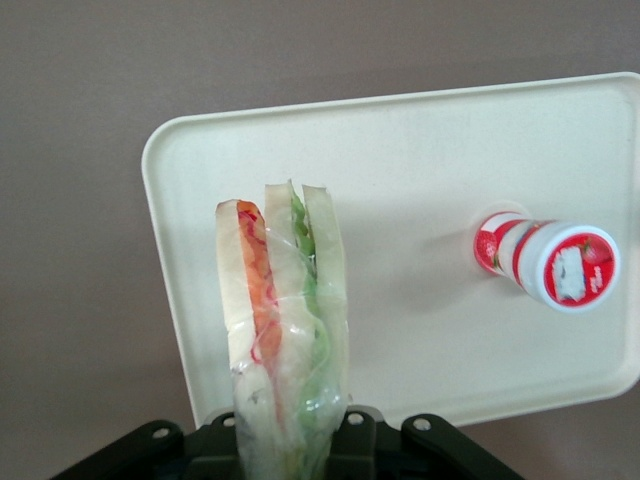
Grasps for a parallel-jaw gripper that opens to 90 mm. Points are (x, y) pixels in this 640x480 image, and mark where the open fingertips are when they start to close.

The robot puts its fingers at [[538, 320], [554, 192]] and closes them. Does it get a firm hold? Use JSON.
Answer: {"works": true}

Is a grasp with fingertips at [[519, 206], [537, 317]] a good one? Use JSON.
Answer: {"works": true}

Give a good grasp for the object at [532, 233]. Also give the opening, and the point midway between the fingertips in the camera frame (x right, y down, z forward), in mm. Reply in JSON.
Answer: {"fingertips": [[523, 311], [568, 204]], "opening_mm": 76, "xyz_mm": [147, 9, 254]}

